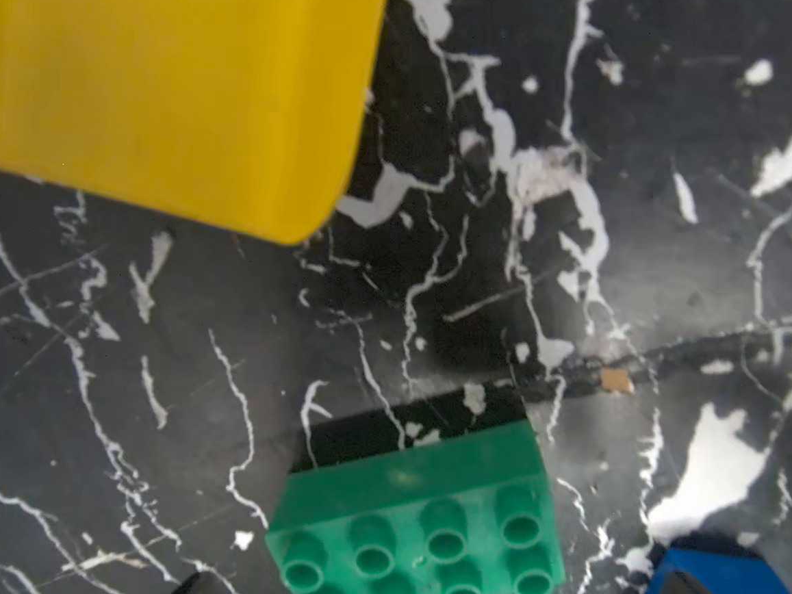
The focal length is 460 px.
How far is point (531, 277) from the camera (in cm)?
9.6
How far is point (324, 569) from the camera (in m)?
0.10
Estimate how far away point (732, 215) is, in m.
0.09
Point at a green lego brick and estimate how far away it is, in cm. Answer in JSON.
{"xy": [417, 528], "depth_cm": 9.9}
